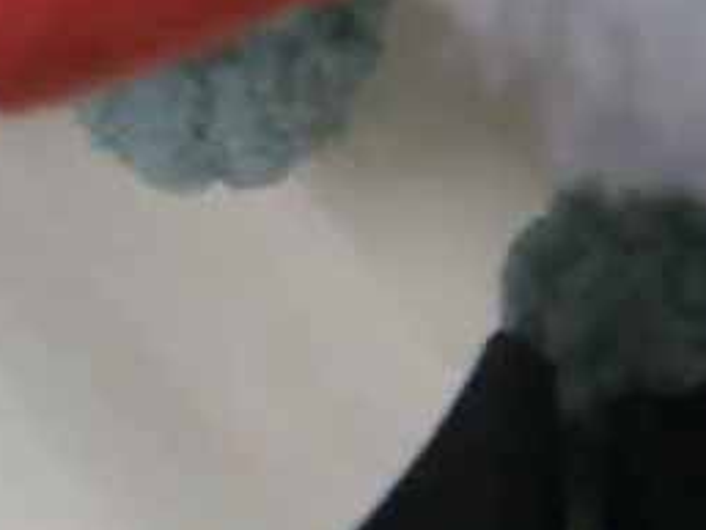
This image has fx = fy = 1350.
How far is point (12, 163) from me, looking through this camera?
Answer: It's about 24.7 cm away.
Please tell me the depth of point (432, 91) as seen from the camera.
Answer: Somewhere near 21.8 cm.
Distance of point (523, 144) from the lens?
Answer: It's about 21.4 cm away.
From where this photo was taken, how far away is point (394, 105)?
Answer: It's 22.1 cm away.
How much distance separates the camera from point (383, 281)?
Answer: Point (383, 281) sits about 22.5 cm away.
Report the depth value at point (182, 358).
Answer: 24.0 cm.
